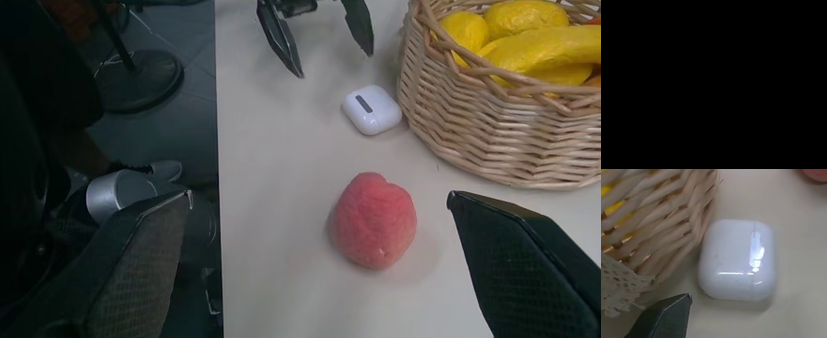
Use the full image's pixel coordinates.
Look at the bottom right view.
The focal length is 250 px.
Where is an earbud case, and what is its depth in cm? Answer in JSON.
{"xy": [737, 260], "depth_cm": 14.6}
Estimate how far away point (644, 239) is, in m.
0.116
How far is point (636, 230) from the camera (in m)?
0.111
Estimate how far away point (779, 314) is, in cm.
15.2
